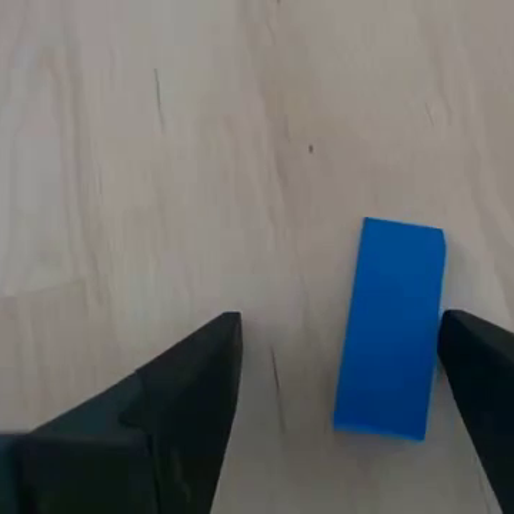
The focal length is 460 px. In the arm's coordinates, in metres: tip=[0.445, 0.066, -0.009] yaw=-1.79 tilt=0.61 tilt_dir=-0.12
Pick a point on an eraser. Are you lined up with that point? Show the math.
Eraser: pixel (390, 327)
Spot straight below the gripper: (351, 336)
Offset right in the image ≈ 0.009 m
Offset up in the image ≈ 0.001 m
Image right, in the arm's axes = (cos(yaw), sin(yaw)) = (cos(-1.79), sin(-1.79)) = (-0.217, -0.976)
Image up, in the arm's axes = (-sin(yaw), cos(yaw)) = (0.976, -0.217)
Move = offset right × image right + offset up × image up = 0.009 × (-0.217, -0.976) + 0.001 × (0.976, -0.217) = (-0.001, -0.009) m
New position = tip + move = (0.445, 0.066) + (-0.001, -0.009) = (0.444, 0.057) m
Length of the move = √((-0.001)² + (-0.009)²) = 0.009 m
Lined up (within 0.02 m)? 0.009 < 0.02, so yes
